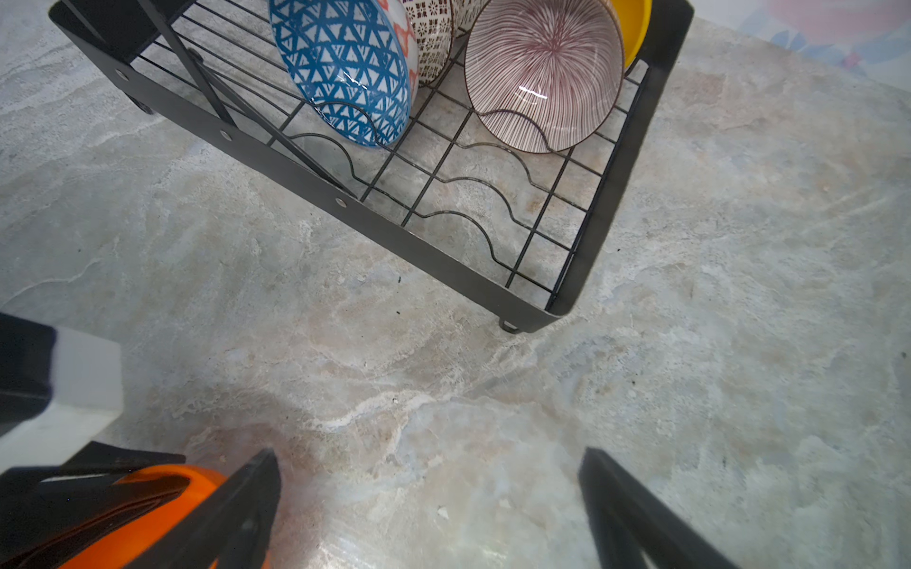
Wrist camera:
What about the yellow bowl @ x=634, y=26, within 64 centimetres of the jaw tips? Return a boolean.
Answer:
True
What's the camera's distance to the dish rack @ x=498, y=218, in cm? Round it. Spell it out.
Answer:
Twenty-seven centimetres.
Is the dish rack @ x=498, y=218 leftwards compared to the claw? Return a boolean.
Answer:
False
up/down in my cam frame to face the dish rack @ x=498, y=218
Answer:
Up.
